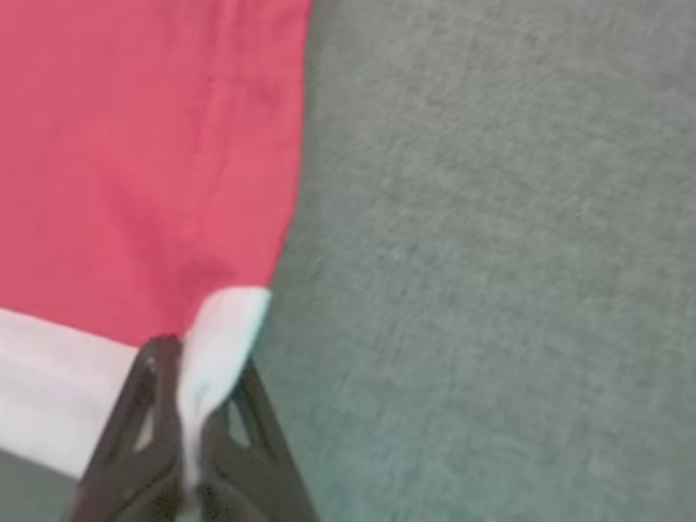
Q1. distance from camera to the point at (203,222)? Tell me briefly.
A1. In this image, the depth of the point at (203,222) is roughly 12.9cm.

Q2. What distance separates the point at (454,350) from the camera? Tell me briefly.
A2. The distance from the camera to the point at (454,350) is 16.4cm.

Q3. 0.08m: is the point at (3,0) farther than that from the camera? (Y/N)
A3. Y

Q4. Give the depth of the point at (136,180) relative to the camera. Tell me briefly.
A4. The point at (136,180) lies at roughly 13.4cm from the camera.

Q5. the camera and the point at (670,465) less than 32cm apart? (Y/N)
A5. Y

